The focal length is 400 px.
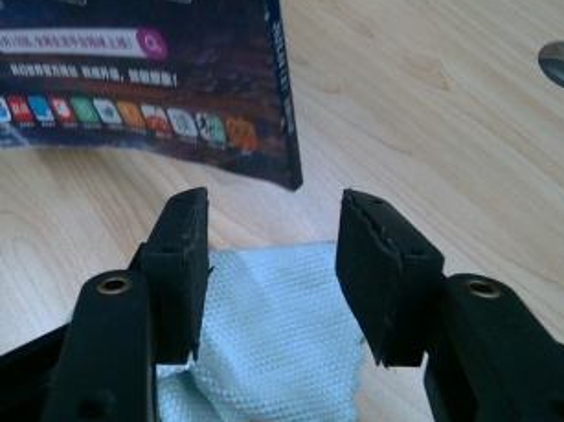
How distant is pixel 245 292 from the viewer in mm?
214

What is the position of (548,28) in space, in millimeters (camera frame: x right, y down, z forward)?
(203, -141, 327)

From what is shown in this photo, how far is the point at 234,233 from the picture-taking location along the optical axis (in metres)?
0.233

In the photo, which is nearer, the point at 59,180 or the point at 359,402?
the point at 359,402

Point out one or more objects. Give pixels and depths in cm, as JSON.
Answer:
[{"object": "book", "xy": [129, 72], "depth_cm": 16.2}, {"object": "cloth", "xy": [276, 310], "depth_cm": 21.3}]

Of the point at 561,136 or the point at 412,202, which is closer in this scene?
the point at 412,202

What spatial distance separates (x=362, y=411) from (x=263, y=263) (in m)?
0.089

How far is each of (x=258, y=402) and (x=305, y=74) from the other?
0.215 meters

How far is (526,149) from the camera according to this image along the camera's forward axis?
27.6 cm

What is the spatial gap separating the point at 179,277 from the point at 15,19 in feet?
0.497

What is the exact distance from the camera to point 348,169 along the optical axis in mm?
258

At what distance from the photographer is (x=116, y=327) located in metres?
0.059

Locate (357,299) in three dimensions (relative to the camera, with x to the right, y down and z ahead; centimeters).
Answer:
(1.7, 2.1, 9.5)

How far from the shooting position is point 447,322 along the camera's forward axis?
72mm

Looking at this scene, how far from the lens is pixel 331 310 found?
0.708ft

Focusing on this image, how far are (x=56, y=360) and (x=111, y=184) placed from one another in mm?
192

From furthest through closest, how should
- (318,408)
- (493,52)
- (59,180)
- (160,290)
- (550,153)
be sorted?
1. (493,52)
2. (550,153)
3. (59,180)
4. (318,408)
5. (160,290)

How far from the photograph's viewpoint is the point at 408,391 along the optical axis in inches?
8.14
